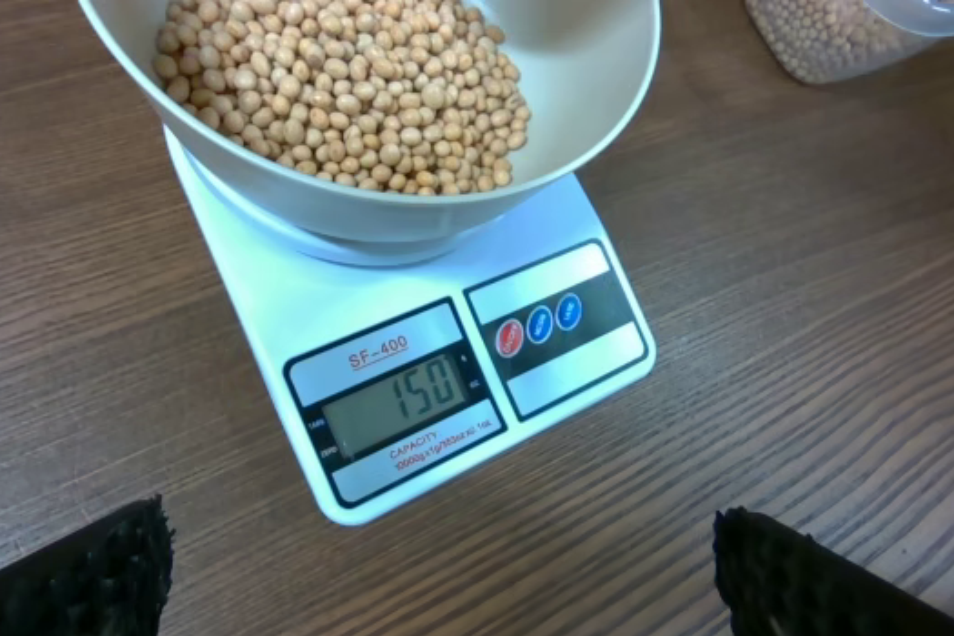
the smooth white bowl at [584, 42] left/right from fingers (inches; use signs: + is right)	+1.8
the display left/right from fingers (inches; count right as positive)	-0.6
the scale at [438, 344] left/right from fingers (inches; use signs: + is right)	-0.3
end effector to the scale axial (inches)	5.0
